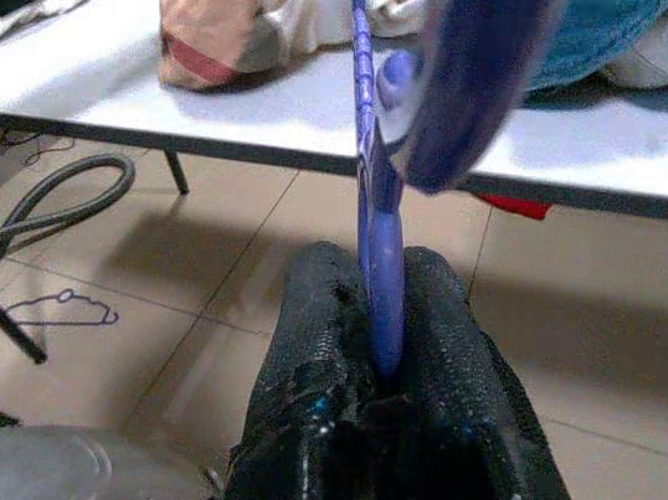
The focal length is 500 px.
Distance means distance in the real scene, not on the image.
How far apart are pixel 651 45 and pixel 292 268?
0.260 metres

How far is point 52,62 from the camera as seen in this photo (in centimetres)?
45.4

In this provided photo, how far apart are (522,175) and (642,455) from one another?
0.786m

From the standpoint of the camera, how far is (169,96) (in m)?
0.373

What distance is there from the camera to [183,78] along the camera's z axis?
375 mm

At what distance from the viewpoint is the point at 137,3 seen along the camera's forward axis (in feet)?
1.710

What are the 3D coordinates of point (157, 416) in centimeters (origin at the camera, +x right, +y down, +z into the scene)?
(-34.4, 32.2, 98.7)

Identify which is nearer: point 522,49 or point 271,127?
point 522,49

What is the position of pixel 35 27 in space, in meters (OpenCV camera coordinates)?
(-0.320, -0.238, 0.529)

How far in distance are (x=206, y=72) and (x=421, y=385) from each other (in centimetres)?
34.7

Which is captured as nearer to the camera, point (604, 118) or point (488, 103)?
point (488, 103)

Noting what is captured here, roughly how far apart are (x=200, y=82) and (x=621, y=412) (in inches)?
34.30

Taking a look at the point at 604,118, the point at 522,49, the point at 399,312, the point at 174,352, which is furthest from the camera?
the point at 174,352

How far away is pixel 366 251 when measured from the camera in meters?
0.077

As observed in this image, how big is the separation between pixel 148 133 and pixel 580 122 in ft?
0.910

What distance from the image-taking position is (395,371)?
0.218ft

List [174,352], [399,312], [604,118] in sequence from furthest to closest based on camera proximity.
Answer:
1. [174,352]
2. [604,118]
3. [399,312]

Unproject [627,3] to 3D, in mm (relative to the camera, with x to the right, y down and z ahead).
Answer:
(149, -125, 249)

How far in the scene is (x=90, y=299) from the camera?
121.6cm

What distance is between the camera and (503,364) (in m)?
0.068

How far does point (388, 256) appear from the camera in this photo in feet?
0.233

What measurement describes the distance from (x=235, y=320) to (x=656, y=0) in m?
0.998
